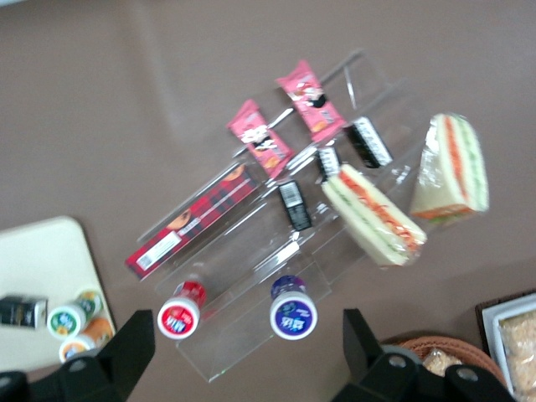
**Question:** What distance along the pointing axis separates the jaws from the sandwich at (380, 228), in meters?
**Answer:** About 0.221 meters along the axis.

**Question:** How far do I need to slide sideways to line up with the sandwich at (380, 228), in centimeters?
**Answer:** Approximately 13.5 centimeters to the right.

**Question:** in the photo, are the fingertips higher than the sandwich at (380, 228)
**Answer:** No.

